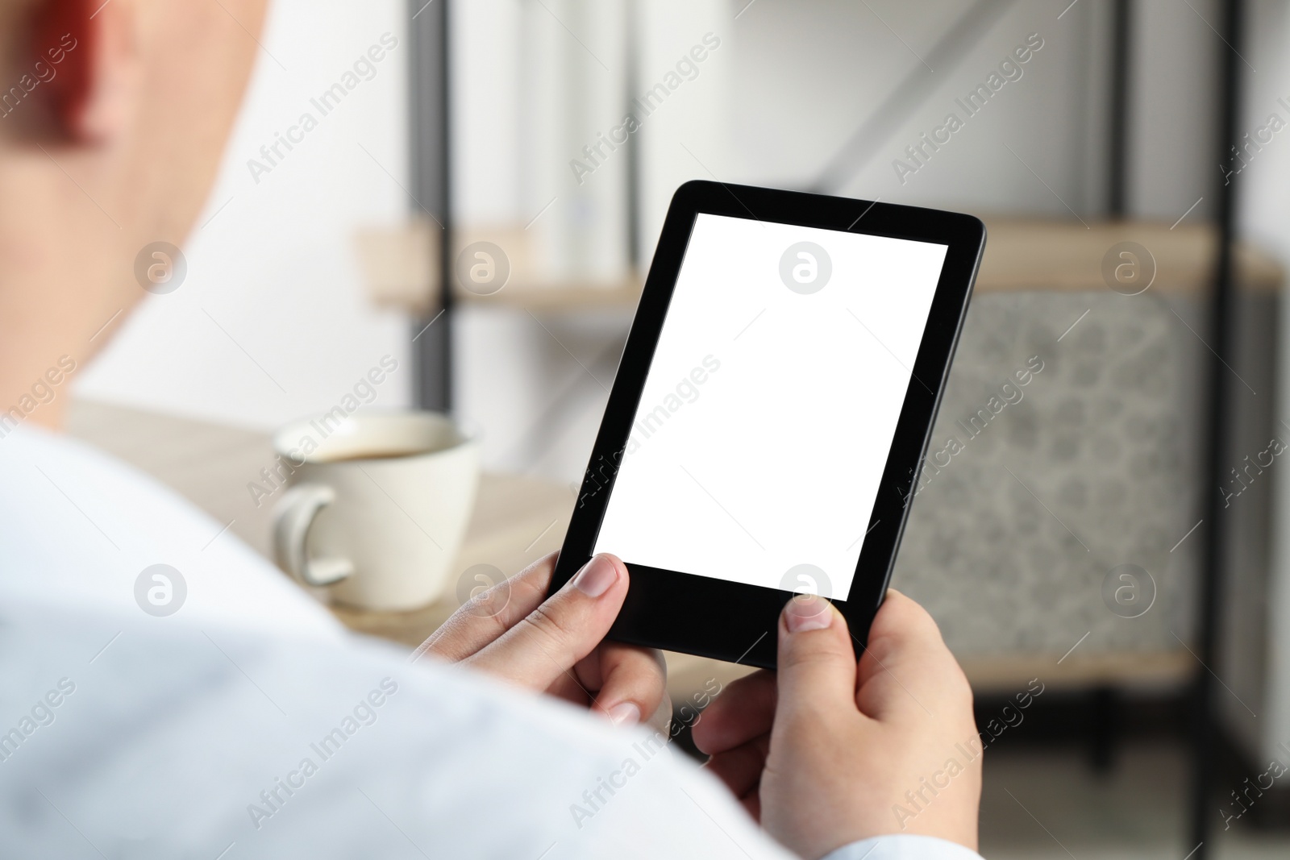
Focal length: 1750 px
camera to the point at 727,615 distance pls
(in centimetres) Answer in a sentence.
Seen from the camera, the point at 727,615 lies at a depth of 65.0 centimeters.
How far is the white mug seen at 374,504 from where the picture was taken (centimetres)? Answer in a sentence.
In this image, the depth of the white mug seen at 374,504 is roughly 77.0 centimeters.
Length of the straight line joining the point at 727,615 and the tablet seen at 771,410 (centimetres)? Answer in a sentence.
Going straight from the point at 727,615 to the tablet seen at 771,410 covers 8.0 centimeters.
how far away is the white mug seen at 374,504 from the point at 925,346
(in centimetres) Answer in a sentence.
The point at 925,346 and the white mug seen at 374,504 sit about 26.1 centimeters from each other.
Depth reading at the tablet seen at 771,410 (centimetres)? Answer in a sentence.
The z-distance from the camera to the tablet seen at 771,410 is 66.4 centimeters.
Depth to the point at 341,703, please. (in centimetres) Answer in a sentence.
The distance from the camera to the point at 341,703 comes out to 41.0 centimeters.
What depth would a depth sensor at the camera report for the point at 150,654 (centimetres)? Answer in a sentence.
From the lens, the point at 150,654 is about 40.7 centimeters away.
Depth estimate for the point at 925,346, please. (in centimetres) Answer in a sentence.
The point at 925,346 sits 65.3 centimeters from the camera.
